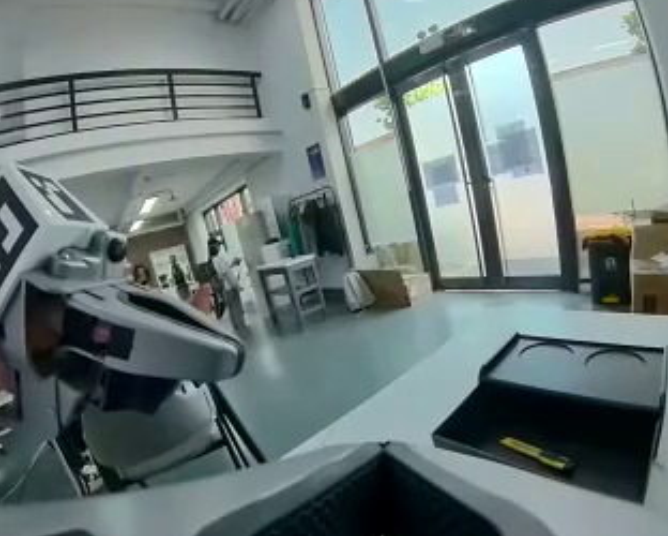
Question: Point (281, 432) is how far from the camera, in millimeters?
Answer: It's about 1841 millimeters away.

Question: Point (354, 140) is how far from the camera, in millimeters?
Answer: It's about 4150 millimeters away.

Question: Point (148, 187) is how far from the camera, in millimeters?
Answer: It's about 5132 millimeters away.

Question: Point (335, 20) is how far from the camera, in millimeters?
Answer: It's about 3845 millimeters away.

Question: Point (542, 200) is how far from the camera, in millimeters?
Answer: It's about 2607 millimeters away.

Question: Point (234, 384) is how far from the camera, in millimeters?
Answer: It's about 2699 millimeters away.

